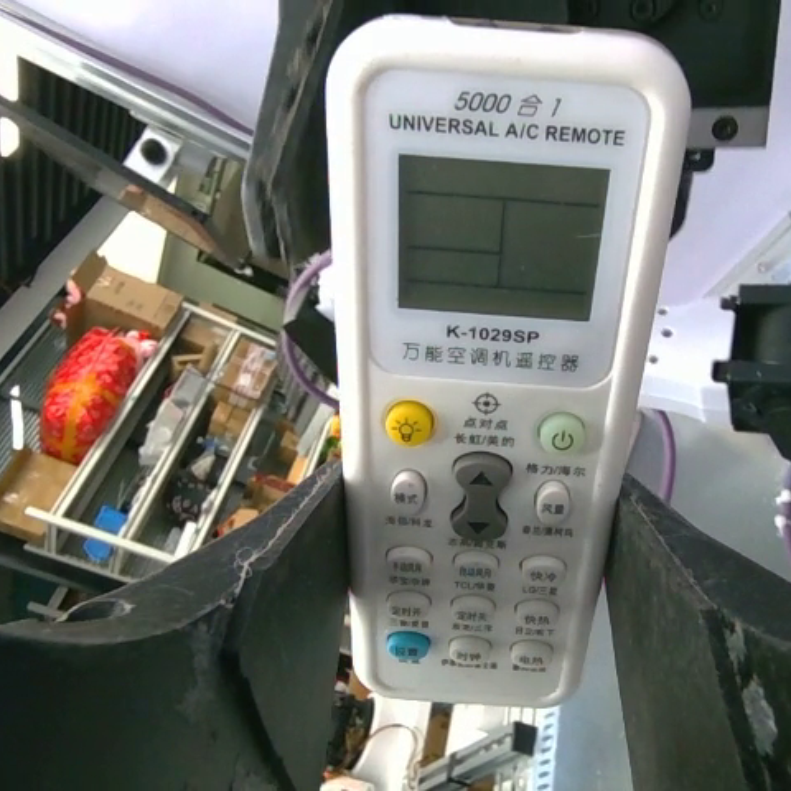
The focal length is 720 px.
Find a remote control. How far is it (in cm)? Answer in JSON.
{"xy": [508, 124], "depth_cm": 9.5}
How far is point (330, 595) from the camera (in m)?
0.12
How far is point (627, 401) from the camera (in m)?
0.12
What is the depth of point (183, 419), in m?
4.08
